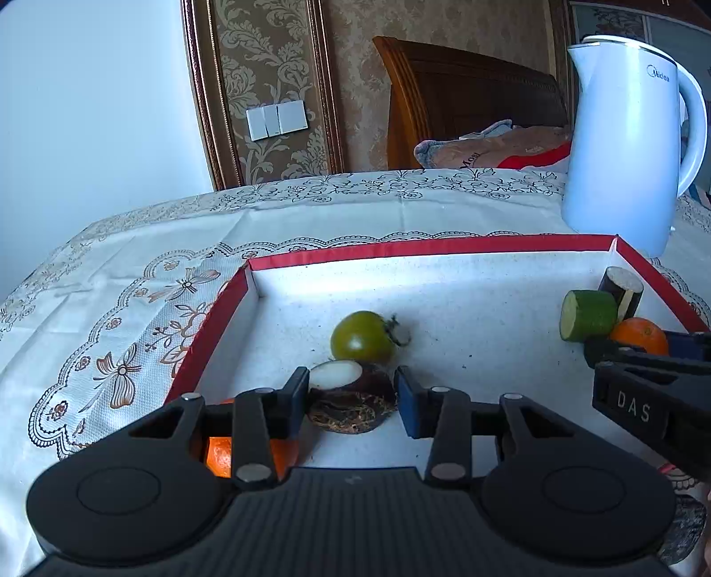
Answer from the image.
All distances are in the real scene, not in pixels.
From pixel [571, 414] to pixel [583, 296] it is 0.07 m.
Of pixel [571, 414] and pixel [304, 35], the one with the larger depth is pixel [304, 35].
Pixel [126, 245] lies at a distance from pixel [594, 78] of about 0.65 m.
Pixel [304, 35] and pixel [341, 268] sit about 0.90 m from each other.
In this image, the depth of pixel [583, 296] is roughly 0.17 m.
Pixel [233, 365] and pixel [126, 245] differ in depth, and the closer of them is pixel [233, 365].
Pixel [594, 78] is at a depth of 0.22 m.
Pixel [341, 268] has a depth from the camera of 0.25 m.
